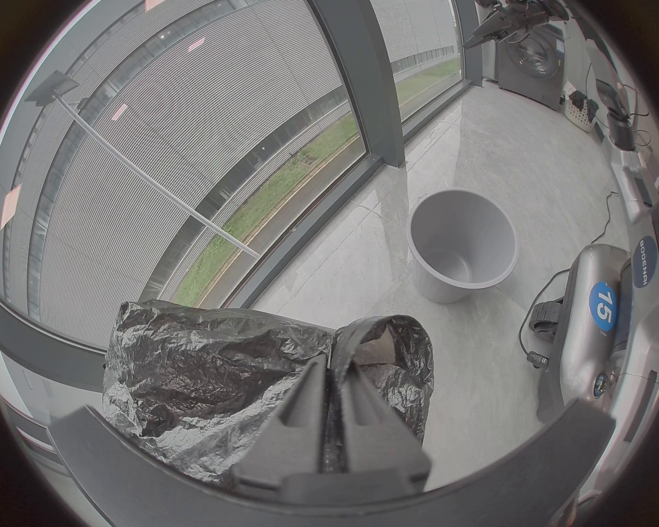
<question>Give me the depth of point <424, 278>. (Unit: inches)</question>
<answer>approximately 14.2 in</answer>
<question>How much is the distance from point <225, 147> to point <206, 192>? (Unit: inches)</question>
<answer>approximately 5.6 in</answer>
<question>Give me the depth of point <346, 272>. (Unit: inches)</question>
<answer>approximately 23.9 in</answer>
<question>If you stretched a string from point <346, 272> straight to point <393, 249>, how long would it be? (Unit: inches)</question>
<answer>approximately 7.0 in</answer>
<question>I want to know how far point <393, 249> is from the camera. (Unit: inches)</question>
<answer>approximately 22.6 in</answer>
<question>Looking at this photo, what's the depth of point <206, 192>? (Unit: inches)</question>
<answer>approximately 17.3 in</answer>
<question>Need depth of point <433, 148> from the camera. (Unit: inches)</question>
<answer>approximately 27.1 in</answer>
